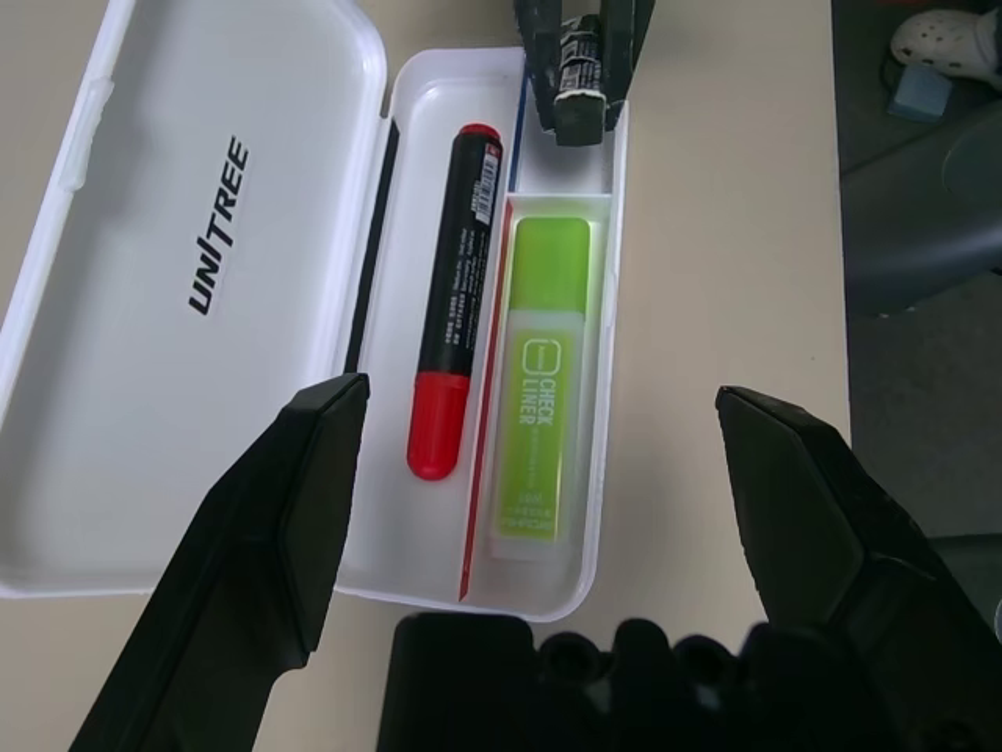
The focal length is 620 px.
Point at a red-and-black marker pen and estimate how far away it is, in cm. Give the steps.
Position in the image: (451, 303)
Opposite edges: (428, 480), (479, 123)
Size in pixels = √((479 − 428)² + (480 − 123)²) = 361 px
Physical size ≈ 12.5 cm
Distance from the camera = focal length × physical size ÷ size in pixels = 620 × 12.5 ÷ 361 = 21.5 cm
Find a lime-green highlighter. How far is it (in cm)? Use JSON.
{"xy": [540, 387], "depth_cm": 19.1}
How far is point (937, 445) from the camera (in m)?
0.857
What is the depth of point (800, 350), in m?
0.195
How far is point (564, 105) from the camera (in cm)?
18.5
